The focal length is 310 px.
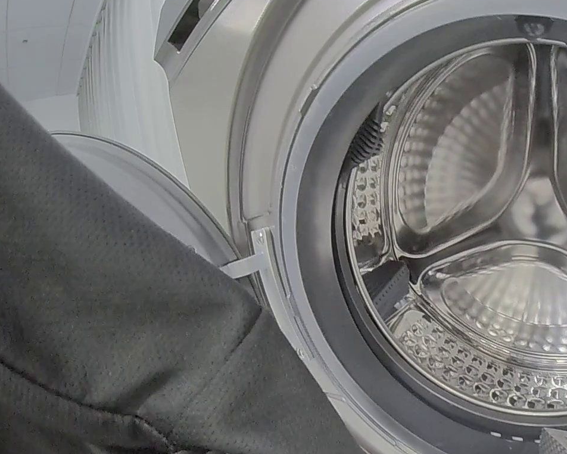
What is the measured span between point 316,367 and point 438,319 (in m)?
0.29

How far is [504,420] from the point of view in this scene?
0.19 m

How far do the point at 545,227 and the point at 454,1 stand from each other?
0.34 meters

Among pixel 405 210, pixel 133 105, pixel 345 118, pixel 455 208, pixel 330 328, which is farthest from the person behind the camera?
pixel 133 105

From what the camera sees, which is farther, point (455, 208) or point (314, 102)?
point (455, 208)

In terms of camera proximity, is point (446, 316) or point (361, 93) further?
point (446, 316)

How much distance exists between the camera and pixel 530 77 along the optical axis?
0.30m

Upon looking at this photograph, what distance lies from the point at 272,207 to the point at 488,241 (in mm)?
320

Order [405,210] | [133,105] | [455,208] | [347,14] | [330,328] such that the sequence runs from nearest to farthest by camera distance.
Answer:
[347,14] → [330,328] → [455,208] → [405,210] → [133,105]

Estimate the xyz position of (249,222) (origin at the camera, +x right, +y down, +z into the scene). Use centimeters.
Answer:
(-3.3, -0.5, 30.8)

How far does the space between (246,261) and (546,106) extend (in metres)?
0.40

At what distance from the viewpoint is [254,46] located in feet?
0.76

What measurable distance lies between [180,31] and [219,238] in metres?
0.23

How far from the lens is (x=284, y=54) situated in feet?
0.72

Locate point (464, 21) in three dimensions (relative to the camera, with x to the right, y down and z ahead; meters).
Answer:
(0.075, -0.101, 0.116)

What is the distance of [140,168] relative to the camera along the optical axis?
0.28 meters

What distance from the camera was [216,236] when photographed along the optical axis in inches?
11.23

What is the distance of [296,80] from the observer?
0.721 feet

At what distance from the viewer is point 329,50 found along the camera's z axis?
0.628 feet

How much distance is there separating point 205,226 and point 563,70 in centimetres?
44.9

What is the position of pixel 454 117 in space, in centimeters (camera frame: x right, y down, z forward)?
(24.1, -17.3, 40.5)

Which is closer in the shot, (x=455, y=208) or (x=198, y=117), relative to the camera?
(x=198, y=117)

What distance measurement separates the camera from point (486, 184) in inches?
14.61
